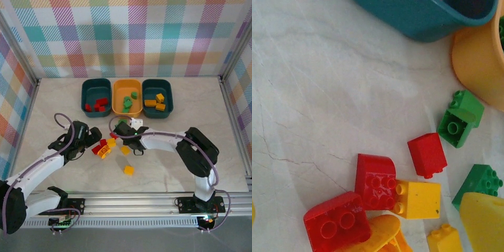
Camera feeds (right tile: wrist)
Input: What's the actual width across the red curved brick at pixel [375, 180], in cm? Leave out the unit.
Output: 3.7
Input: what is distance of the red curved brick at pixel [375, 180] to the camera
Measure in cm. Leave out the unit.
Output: 17.8
